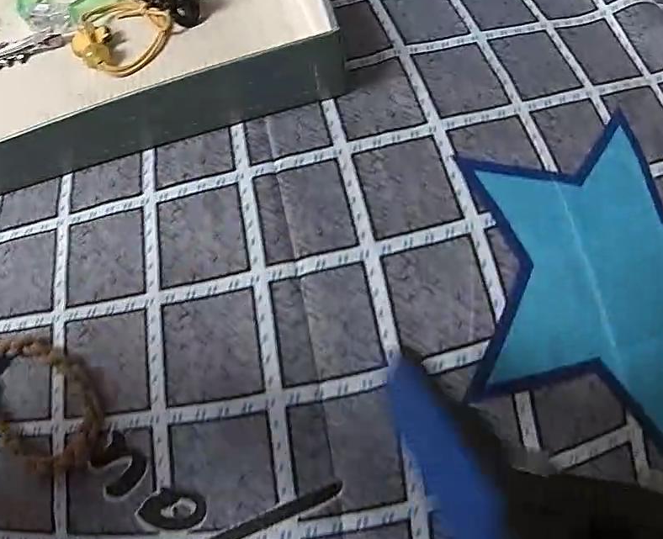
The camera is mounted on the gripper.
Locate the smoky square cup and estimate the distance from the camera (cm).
Smoky square cup not found.
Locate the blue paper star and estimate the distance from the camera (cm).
column 599, row 280, 17cm
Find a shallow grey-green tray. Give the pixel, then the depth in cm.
column 115, row 137, 19cm
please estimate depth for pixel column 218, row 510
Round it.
15cm.
